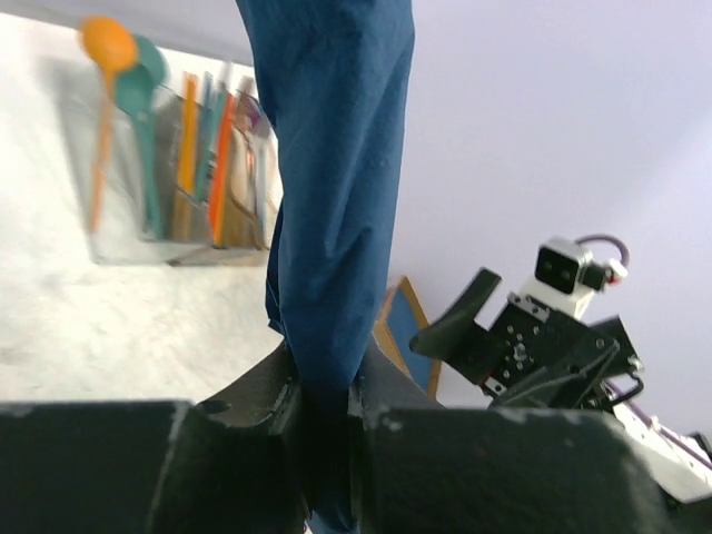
Prompt: As seen in the photo, which lies farther from the camera: the point at (429, 347) or the point at (352, 348)?
Response: the point at (429, 347)

Prompt: At what distance from the camera does the point at (52, 330) appear? Roughly is fine. Don't use digits.
Response: thirty-two centimetres

Prompt: Please tell me the depth of the point at (484, 276) as seen from the camera. Roughly is fine. Don't use digits.
Response: forty-two centimetres

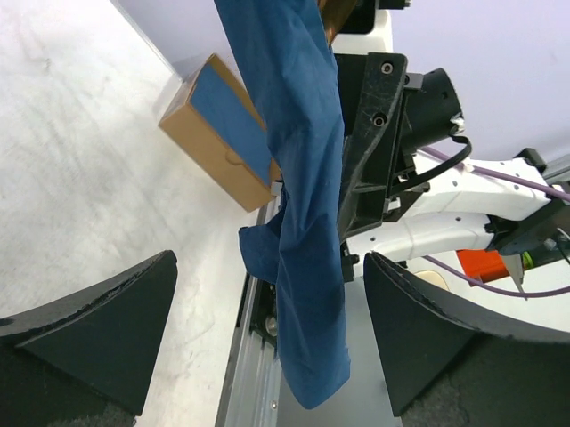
Prompt: As seen in the photo, which lies farther from the camera: the point at (469, 42) or the point at (93, 294)?
Response: the point at (469, 42)

Prompt: At what distance from the camera does the point at (471, 185) appear? Roughly is fine. Don't use digits.
Response: thirty-eight centimetres

Prompt: Please tell me the depth of the point at (153, 66) as seen from the camera. Roughly is fine. Don't use digits.
Response: fifty-six centimetres

